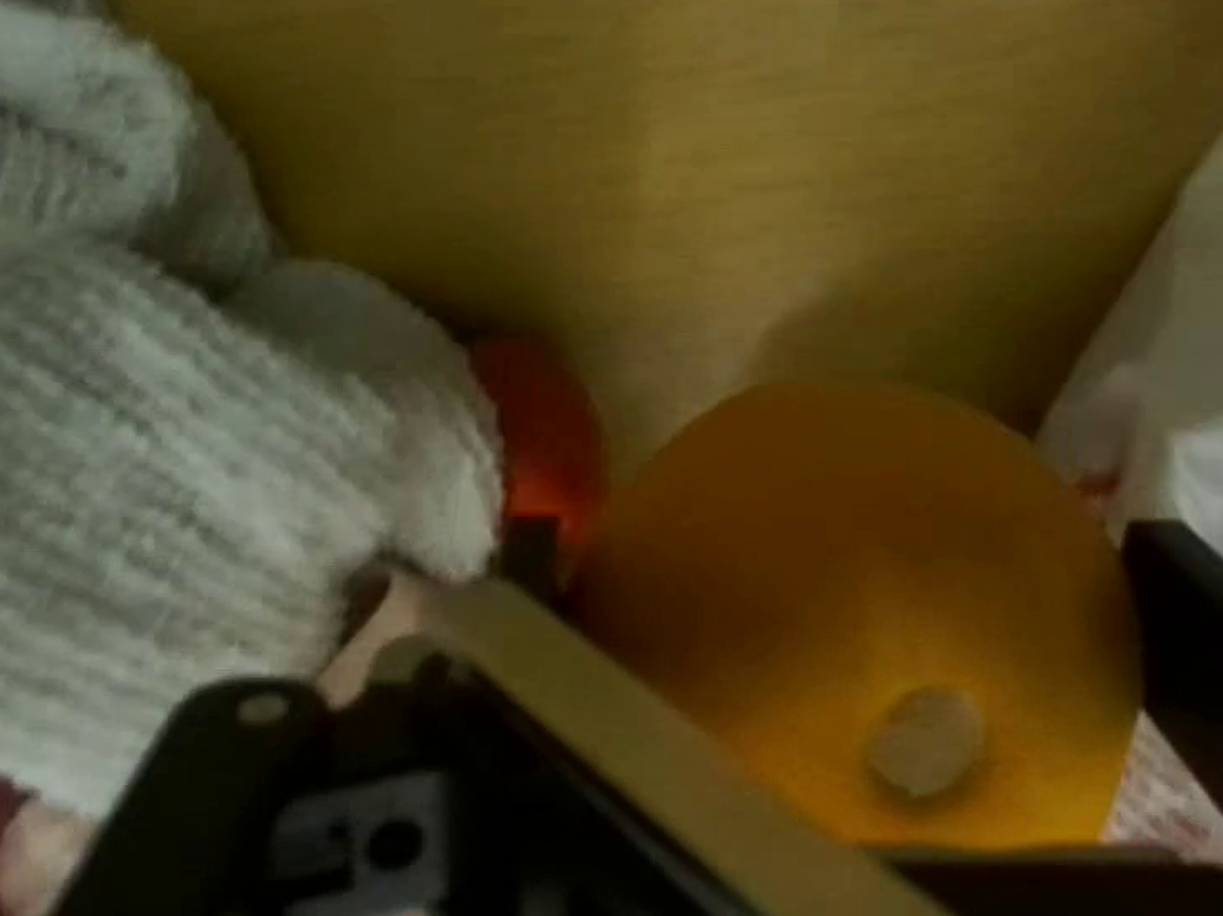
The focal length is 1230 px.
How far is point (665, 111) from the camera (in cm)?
24.8
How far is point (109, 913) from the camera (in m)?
0.083
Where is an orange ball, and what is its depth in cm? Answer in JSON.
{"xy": [846, 515], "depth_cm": 13.8}
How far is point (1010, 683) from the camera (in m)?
0.136
